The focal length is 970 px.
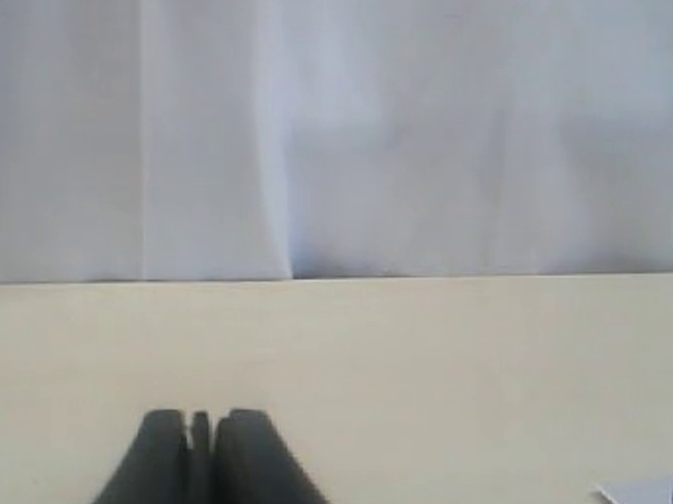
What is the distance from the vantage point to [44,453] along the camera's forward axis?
0.50m

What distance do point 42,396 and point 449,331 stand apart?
0.26 m

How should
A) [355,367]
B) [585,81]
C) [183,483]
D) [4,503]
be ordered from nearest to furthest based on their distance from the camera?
1. [183,483]
2. [4,503]
3. [355,367]
4. [585,81]

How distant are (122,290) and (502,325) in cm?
26.2

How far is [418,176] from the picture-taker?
69.0 centimetres

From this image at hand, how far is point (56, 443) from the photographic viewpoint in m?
0.51

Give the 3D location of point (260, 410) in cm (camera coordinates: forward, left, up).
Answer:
(53.5, 4.2, -8.8)

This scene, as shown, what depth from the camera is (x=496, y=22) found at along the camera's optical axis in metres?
0.65

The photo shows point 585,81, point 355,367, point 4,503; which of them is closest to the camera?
point 4,503

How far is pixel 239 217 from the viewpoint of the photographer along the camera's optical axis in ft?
2.24

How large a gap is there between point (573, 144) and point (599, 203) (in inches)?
1.94

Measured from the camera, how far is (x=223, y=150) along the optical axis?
65.9 centimetres

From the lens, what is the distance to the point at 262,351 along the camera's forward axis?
23.86 inches

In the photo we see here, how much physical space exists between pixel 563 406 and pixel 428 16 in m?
0.27

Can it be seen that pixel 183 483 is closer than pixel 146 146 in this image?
Yes

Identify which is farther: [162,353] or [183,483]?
[162,353]

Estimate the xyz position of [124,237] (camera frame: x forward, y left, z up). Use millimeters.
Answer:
(680, 151, 11)

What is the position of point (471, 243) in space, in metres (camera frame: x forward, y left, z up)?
(0.713, -0.096, 0.006)

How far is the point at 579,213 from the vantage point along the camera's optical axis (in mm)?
712

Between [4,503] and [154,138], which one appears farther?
[154,138]

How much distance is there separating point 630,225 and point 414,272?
153 mm

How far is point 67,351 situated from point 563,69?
374 mm

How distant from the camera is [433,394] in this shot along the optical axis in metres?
0.56
